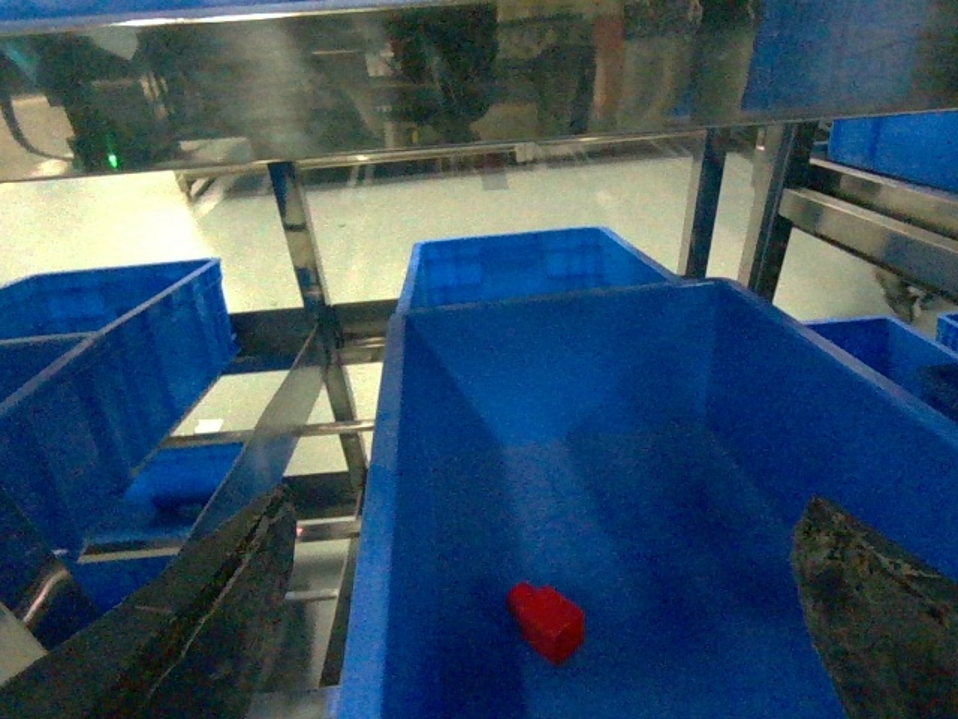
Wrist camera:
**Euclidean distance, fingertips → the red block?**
The red block is 0.349 meters away.

